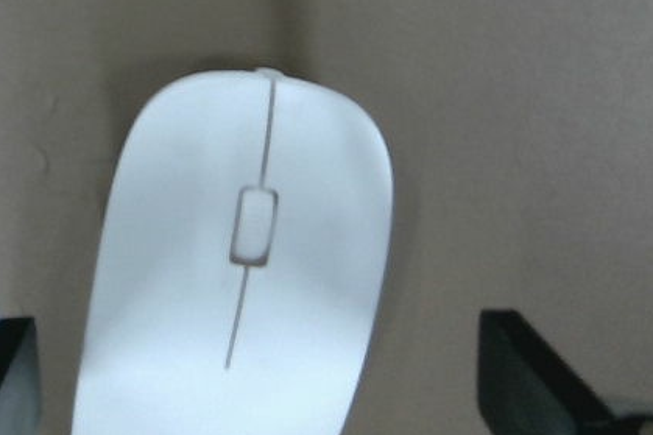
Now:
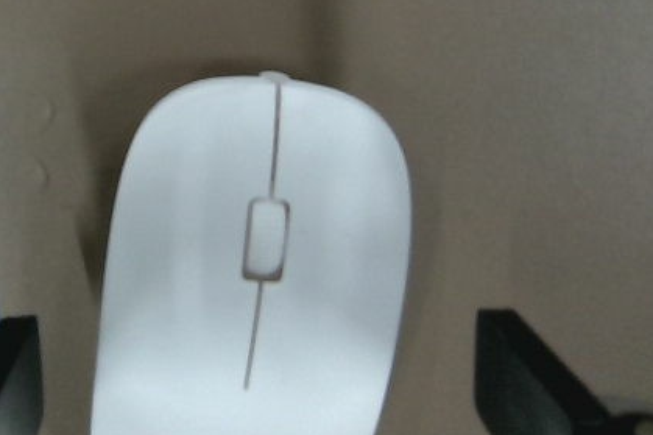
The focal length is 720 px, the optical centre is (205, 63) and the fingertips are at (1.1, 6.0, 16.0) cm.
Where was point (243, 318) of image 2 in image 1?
[228, 301]
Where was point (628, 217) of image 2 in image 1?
[601, 217]
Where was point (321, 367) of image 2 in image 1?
[303, 348]
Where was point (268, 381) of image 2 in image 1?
[249, 361]
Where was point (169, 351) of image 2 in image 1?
[159, 330]
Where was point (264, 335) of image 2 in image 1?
[247, 318]
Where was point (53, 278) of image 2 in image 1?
[49, 261]
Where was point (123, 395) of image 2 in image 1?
[115, 371]
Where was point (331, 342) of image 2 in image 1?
[313, 324]
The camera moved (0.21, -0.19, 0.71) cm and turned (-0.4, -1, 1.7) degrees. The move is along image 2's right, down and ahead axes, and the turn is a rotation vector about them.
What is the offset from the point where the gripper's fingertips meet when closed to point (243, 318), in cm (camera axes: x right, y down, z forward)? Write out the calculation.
Match in image 1: (228, 301)
Lens distortion: small
Without the rotation = (228, 301) rotated by (0.4, 1, -1.7) degrees = (247, 295)
Parallax in y = 295 - 318 = -23 px
Pixels from centre = 295 - 63 = 232 px
Depth = (focal length * move down - pixels from centre * move ahead) / parallax = (720 * (-0.19) - 232 * 0.71) / (-23) = (-136.8 - 164.72) / (-23) = -301.52 / (-23) = 13.1 cm
Right of the camera = (x - centre x) * depth / focal length = (243 - 205) * 13.1 / 720 = 0.7 cm
Down from the camera = (y - centre y) * depth / focal length = (318 - 63) * 13.1 / 720 = 4.6 cm
From the fingertips = (right, down, depth) - fingertips = (0.7, 4.6, 13.1) - (1.1, 6.0, 16.0) = (-0.4, -1.4, -2.9) cm
Between the fingers? maybe
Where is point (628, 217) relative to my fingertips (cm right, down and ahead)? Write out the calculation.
Match in image 1: (601, 217)
Lens distortion: small
Without the rotation = (601, 217) rotated by (0.4, 1, -1.7) degrees = (621, 201)
Parallax in y = 201 - 217 = -16 px
Pixels from centre = 201 - 63 = 138 px
Depth = (focal length * move down - pixels from centre * move ahead) / parallax = (720 * (-0.19) - 138 * 0.71) / (-16) = (-136.8 - 97.98) / (-16) = -234.78 / (-16) = 14.7 cm
Right of the camera = (x - centre x) * depth / focal length = (628 - 205) * 14.7 / 720 = 8.6 cm
Down from the camera = (y - centre y) * depth / focal length = (217 - 63) * 14.7 / 720 = 3.1 cm
From the fingertips = (right, down, depth) - fingertips = (8.6, 3.1, 14.7) - (1.1, 6.0, 16.0) = (7.5, -2.9, -1.3) cm
Between the fingers? no
